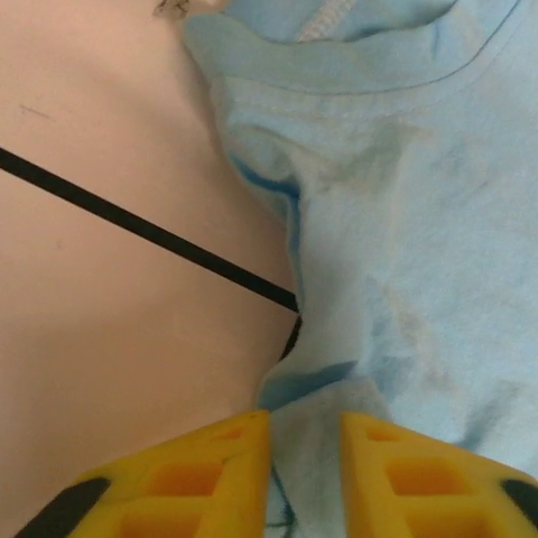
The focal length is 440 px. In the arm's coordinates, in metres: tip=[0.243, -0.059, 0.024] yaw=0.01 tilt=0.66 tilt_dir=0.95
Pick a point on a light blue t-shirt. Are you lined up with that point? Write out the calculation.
Light blue t-shirt: at (452, 156)
Going straight down, the gripper lands at: (296, 427)
Gap right in the image ≈ 0.056 m
Gap up in the image ≈ 0.071 m
Image right, in the arm's axes = (cos(yaw), sin(yaw)) = (cos(0.01), sin(0.01)) = (1.000, 0.010)
Image up, in the arm's axes = (-sin(yaw), cos(yaw)) = (-0.010, 1.000)
Move = gap right × image right + gap up × image up = 0.056 × (1.000, 0.010) + 0.071 × (-0.010, 1.000) = (0.055, 0.072) m
Goal = tip + move = (0.243, -0.059) + (0.055, 0.072) = (0.298, 0.013) m
Distance to move = √(0.055² + 0.072²) = 0.091 m
Lined up (within 0.02 m)? 0.091 ≥ 0.02, so no
